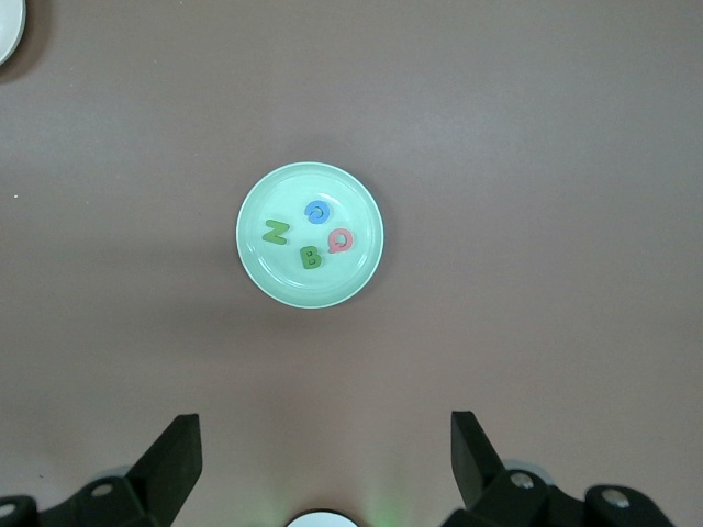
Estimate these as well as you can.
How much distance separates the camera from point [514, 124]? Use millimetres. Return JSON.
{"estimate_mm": 564}
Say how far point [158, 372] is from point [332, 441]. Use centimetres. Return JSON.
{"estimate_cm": 28.4}
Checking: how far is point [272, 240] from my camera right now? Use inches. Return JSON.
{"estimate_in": 23.4}
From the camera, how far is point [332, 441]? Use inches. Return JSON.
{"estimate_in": 25.8}
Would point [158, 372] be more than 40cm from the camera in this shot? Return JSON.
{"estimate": true}
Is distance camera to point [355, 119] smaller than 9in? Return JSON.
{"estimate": false}
